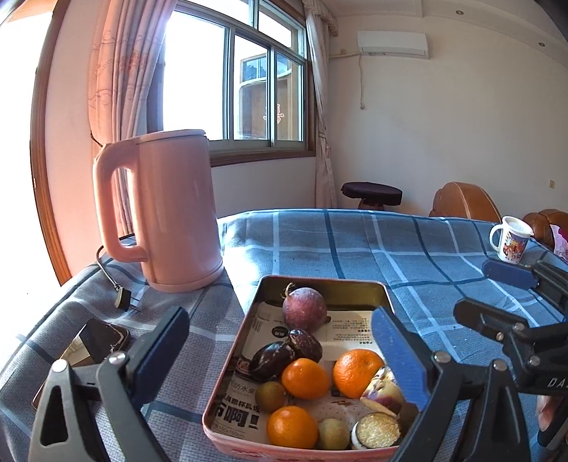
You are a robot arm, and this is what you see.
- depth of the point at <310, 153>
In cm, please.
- 232 centimetres
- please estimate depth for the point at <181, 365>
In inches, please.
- 7 inches
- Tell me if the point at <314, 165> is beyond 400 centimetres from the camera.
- no
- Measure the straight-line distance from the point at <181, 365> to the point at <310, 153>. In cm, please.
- 235 centimetres
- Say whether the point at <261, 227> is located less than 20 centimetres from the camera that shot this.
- no
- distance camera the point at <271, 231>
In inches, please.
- 18 inches
